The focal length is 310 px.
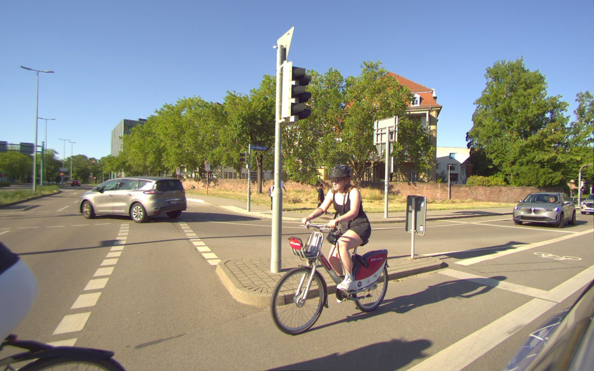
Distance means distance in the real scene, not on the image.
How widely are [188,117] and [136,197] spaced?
5038 cm

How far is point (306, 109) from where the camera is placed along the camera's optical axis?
4.92 metres

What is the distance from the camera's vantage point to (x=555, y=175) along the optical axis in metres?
41.6

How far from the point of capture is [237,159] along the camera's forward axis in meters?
48.9

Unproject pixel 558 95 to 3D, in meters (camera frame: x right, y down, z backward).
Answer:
(38.12, -11.95, -44.05)

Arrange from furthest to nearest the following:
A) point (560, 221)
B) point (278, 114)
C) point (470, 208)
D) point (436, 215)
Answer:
point (470, 208) → point (436, 215) → point (560, 221) → point (278, 114)

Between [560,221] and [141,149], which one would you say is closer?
[560,221]

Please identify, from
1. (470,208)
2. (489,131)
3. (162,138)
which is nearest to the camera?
(470,208)

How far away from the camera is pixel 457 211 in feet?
67.7

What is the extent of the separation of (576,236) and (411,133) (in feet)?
117

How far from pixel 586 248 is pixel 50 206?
2248cm

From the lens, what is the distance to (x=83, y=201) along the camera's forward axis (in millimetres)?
12312

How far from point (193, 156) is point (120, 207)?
54.3 meters

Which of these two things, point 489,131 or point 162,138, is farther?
point 162,138

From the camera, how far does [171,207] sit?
11.3m

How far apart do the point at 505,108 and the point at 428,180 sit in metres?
15.4

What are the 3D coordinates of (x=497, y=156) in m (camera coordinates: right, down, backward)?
(42.85, -5.04, -64.18)

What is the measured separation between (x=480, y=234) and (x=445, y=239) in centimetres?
243

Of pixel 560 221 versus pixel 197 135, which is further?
pixel 197 135

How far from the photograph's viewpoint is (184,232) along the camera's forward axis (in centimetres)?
916

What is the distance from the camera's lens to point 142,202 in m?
11.0

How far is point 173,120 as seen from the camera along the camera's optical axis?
190 feet

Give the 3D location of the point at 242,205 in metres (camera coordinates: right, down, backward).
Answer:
(-3.05, 1.38, -18.46)
